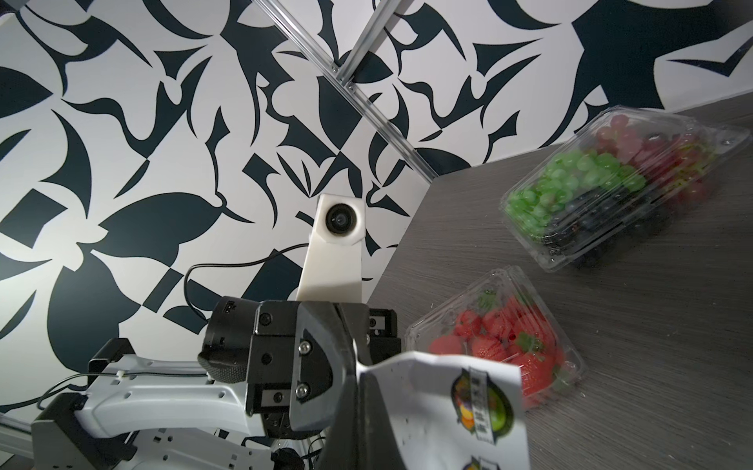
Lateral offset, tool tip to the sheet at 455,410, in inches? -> right by 1.1
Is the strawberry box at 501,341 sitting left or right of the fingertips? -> right
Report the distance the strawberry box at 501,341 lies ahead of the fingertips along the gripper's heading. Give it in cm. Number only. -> 17.8
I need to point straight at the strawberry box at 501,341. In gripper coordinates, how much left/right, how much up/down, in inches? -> right by 6.7, then down by 6.6
